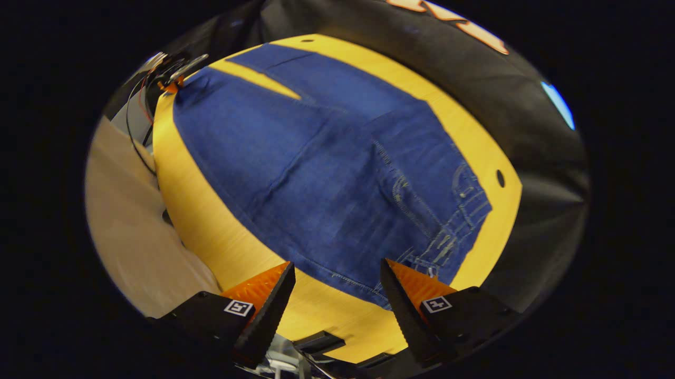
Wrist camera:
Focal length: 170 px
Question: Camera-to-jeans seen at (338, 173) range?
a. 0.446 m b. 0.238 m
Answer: b

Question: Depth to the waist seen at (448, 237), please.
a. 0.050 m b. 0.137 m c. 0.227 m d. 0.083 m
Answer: c

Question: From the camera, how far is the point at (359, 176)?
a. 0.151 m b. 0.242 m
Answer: b

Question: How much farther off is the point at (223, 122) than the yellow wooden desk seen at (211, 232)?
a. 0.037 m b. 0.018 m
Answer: a

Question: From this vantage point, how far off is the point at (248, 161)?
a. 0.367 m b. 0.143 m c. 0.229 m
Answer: c

